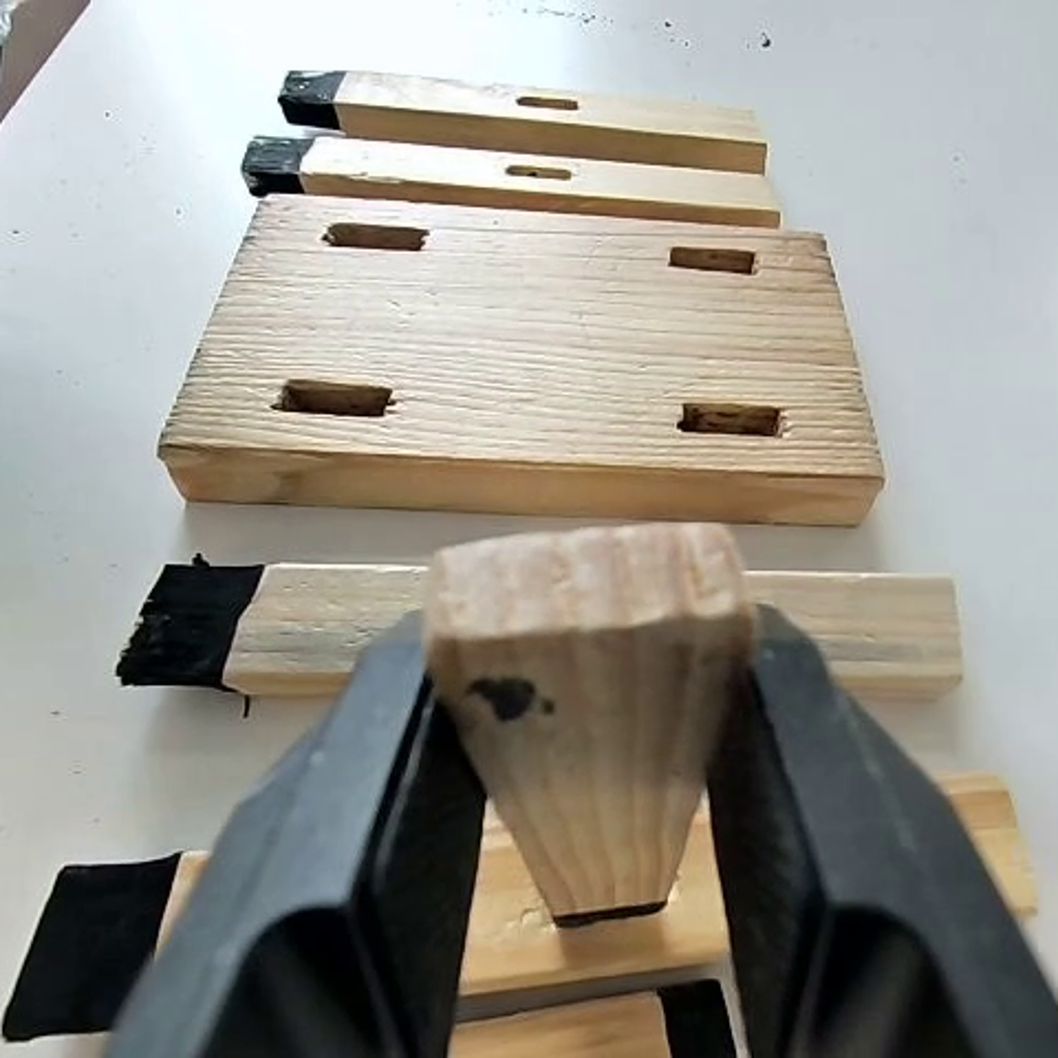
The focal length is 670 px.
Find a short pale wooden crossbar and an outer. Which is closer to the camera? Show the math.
Short pale wooden crossbar: at (580, 664), depth ≈ 6.6 cm
Outer: at (534, 106), depth ≈ 31.9 cm
Depths: 6.6 < 31.9
Closer: short pale wooden crossbar
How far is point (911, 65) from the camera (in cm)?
41.7
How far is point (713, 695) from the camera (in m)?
0.072
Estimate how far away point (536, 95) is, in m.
0.322
